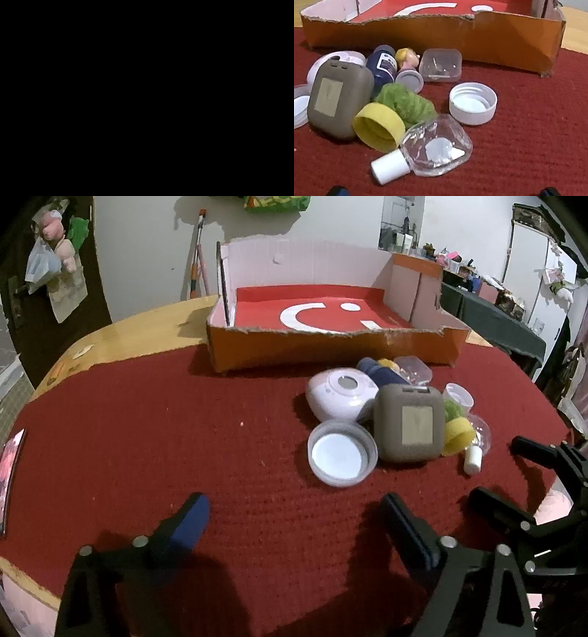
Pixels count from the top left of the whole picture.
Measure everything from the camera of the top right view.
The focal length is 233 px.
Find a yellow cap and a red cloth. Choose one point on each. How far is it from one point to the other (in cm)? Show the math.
Yellow cap: at (379, 126), depth ≈ 12.3 cm
Red cloth: at (557, 146), depth ≈ 13.8 cm
Difference in the image plane ≈ 11.0 cm
Depth difference = 13.8 − 12.3 = 1.5 cm
Straight-line distance = √(difference in the image plane² + depth difference²) = √(11.0² + 1.5²) = 11.1 cm
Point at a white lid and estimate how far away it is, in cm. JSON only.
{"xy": [473, 102], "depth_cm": 15.5}
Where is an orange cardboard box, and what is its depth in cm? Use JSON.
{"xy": [512, 41], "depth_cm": 17.1}
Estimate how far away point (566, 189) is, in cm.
11.6
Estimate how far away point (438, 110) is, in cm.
16.0
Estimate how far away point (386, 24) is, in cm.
17.5
